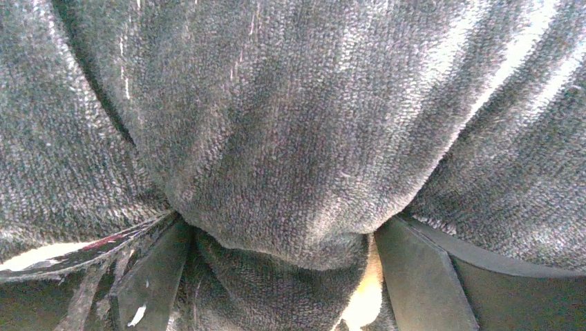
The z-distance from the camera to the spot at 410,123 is 0.086 m.
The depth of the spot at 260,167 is 0.091 m.
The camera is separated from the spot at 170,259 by 0.116 m.
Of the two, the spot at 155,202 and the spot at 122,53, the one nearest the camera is the spot at 122,53.
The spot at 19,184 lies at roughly 0.103 m from the camera.
